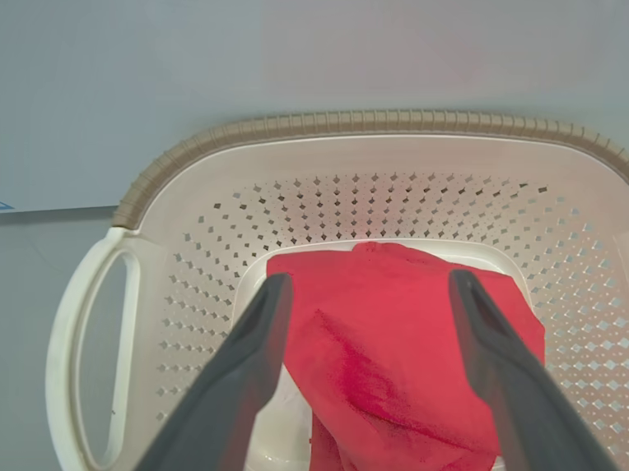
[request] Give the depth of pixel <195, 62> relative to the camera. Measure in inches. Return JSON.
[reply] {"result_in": 7.3}
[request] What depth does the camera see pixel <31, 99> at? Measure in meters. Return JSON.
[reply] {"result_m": 0.201}
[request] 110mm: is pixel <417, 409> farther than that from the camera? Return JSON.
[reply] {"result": true}
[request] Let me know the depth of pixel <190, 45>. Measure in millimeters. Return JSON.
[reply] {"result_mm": 175}
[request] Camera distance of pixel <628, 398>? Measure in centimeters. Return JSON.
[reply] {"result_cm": 17.8}
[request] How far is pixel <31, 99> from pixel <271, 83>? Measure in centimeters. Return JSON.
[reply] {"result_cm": 11.1}
